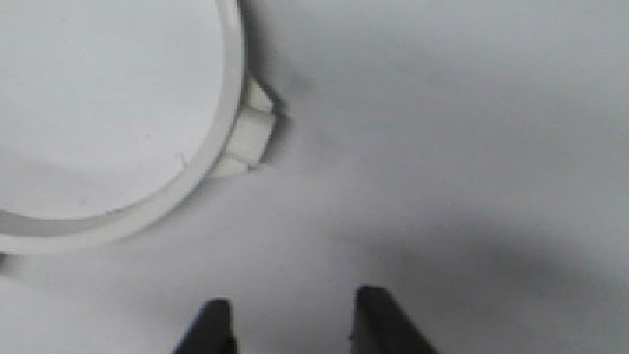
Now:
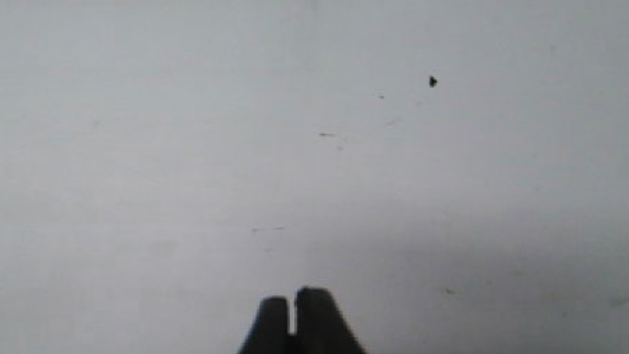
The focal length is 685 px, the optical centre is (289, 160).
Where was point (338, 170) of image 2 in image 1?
out of view
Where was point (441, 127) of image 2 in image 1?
out of view
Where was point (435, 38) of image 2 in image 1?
out of view
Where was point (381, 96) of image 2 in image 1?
out of view
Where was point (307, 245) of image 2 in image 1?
out of view
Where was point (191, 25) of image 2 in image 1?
out of view
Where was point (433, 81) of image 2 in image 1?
out of view
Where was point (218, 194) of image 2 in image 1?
out of view
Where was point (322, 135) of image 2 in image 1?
out of view
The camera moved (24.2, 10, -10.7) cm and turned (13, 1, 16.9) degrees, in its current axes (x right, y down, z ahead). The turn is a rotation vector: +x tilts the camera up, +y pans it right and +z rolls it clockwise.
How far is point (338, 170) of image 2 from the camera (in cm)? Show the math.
In image 1: out of view, so can't triangulate
Depth ≈ 32.6 cm
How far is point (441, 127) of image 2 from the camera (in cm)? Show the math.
In image 1: out of view, so can't triangulate
Depth ≈ 33.0 cm
